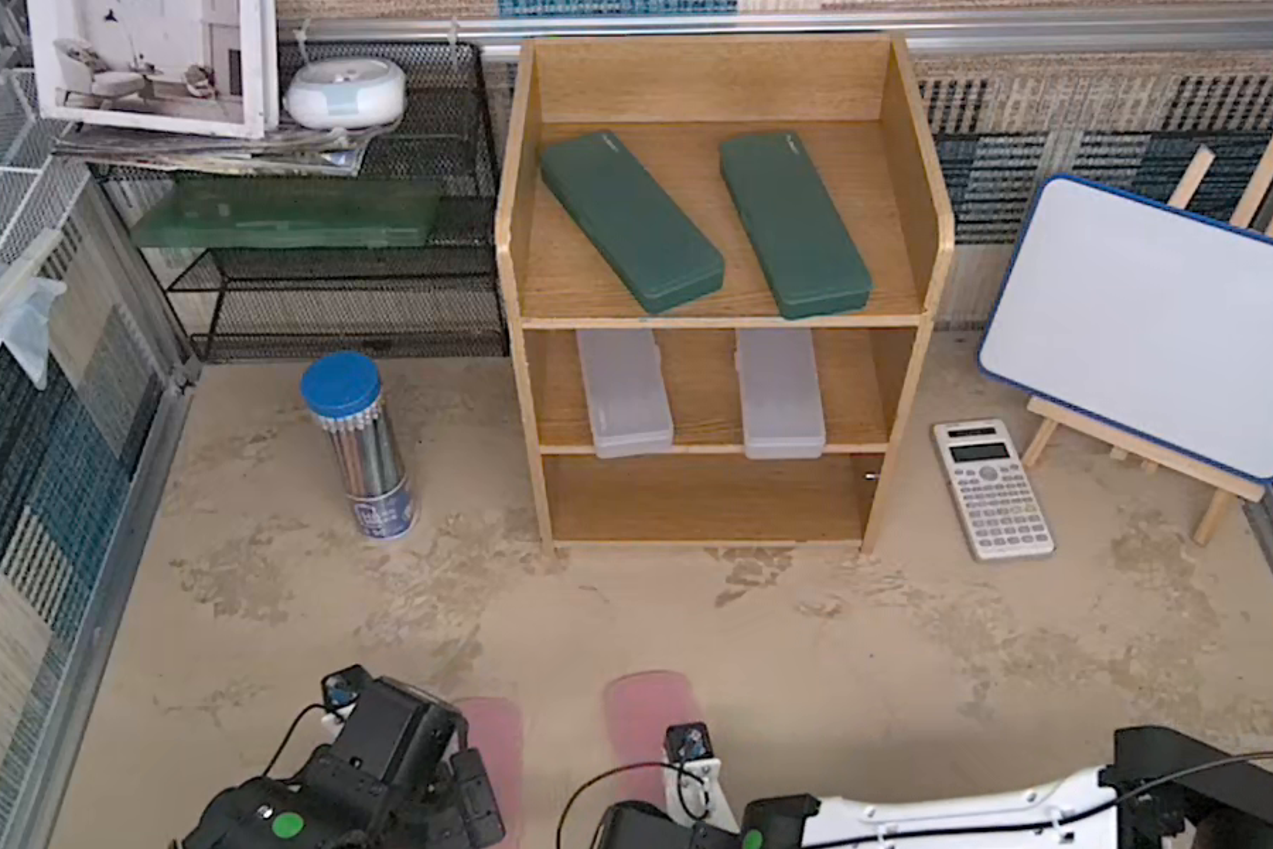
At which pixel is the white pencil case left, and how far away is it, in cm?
(627, 395), 93.3 cm
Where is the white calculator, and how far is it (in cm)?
(993, 494), 107.6 cm
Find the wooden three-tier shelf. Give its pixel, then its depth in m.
(702, 258), 0.816 m
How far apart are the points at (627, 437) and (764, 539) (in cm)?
21.3
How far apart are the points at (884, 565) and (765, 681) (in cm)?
17.5
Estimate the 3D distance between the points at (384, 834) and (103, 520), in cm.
65.7
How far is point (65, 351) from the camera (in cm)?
104.6
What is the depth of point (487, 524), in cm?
108.3
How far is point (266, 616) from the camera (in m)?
1.019
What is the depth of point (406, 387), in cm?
119.8
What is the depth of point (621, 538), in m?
1.035
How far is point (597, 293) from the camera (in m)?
0.822
